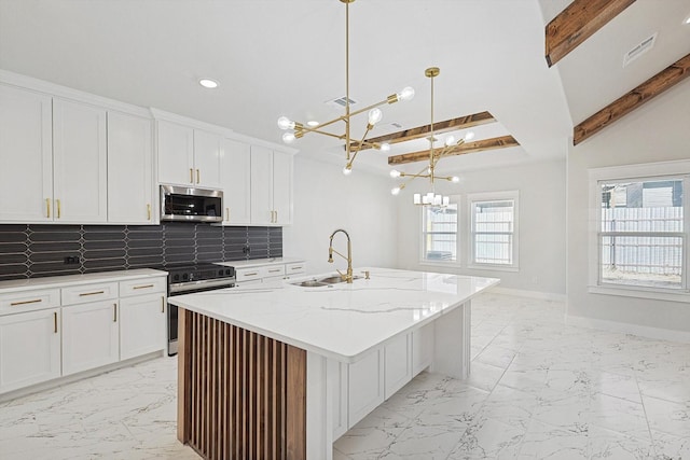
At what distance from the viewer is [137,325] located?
3174mm

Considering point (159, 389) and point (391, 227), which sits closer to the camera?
point (159, 389)

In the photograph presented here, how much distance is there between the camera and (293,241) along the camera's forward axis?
5457 millimetres

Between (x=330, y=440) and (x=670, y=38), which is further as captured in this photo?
(x=670, y=38)

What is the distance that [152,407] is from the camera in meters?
2.47

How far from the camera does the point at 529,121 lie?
3852 mm

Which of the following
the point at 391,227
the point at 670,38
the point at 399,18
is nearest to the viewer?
the point at 399,18

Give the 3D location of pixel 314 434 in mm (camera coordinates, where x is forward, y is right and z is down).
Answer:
(1454, -133, 889)

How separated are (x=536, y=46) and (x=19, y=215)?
4.15 m

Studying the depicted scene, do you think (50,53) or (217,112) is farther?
(217,112)

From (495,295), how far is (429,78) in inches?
192

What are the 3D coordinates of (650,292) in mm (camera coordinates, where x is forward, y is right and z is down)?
(4016, 3663, 749)

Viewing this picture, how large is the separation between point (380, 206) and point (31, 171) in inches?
226

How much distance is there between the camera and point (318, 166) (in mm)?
5898

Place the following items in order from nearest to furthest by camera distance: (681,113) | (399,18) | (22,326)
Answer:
(399,18)
(22,326)
(681,113)

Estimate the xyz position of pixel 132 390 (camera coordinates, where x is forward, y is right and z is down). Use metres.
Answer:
(2.72, -1.73, 1.30)

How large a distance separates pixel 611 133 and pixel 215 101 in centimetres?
469

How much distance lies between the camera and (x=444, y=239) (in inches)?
284

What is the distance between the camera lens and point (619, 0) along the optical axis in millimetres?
2088

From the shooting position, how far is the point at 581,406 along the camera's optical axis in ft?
8.17

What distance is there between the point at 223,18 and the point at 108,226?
8.42 feet

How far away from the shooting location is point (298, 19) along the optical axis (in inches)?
79.4

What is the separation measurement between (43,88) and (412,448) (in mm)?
3904
